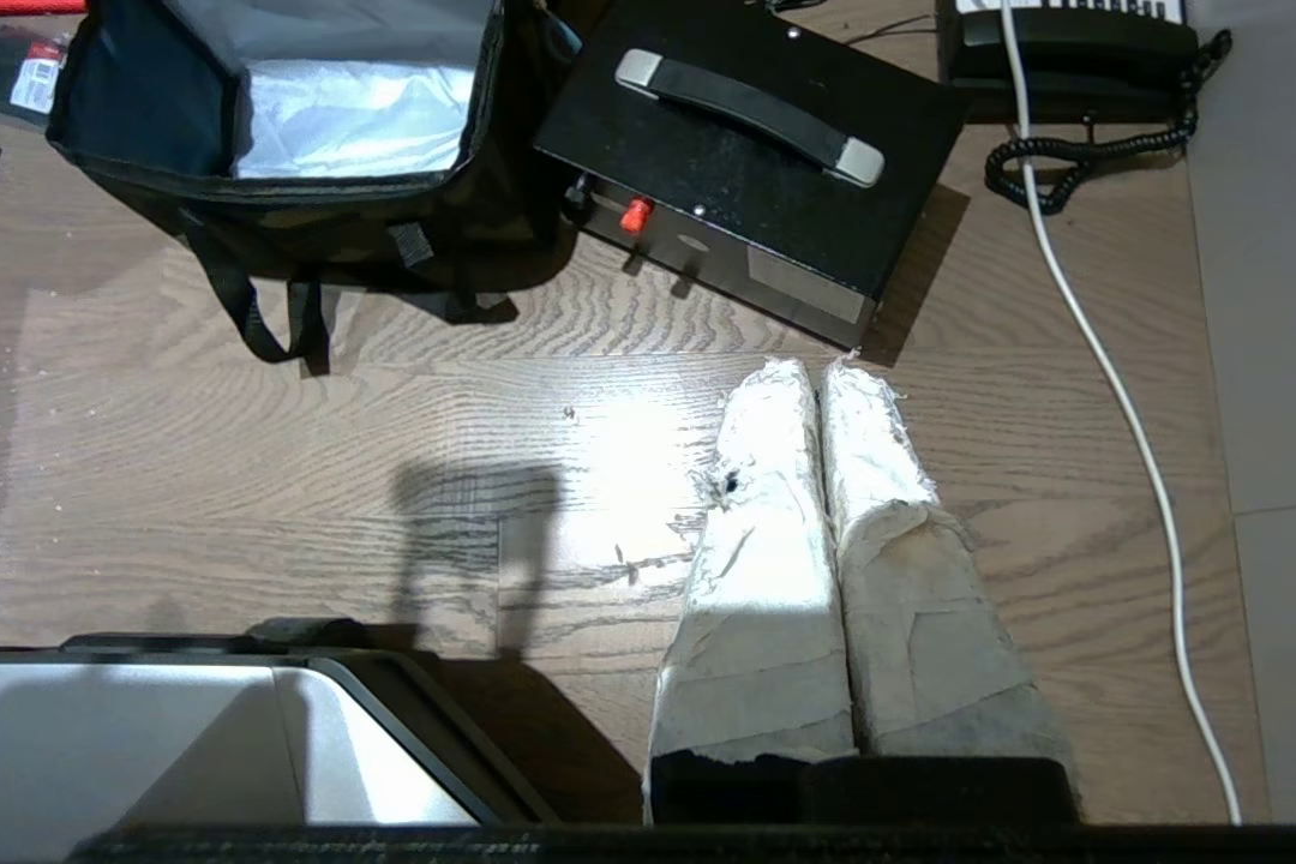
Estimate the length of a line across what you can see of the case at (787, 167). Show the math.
True span ≈ 27.4 cm
Edge pixels: (573, 67), (913, 226)
Apparent span = sqrt((913 - 573)^2 + (226 - 67)^2) = 375 px
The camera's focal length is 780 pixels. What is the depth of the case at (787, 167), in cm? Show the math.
Depth = focal length * true span / apparent span = 780 * 27.4 / 375 = 57.0 cm
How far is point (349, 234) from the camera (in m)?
0.582
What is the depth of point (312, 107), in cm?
71.5
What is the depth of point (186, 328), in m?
0.693
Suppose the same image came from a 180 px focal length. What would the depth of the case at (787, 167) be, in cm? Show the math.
Depth = focal length * true span / apparent span = 180 * 27.4 / 375 = 13.2 cm
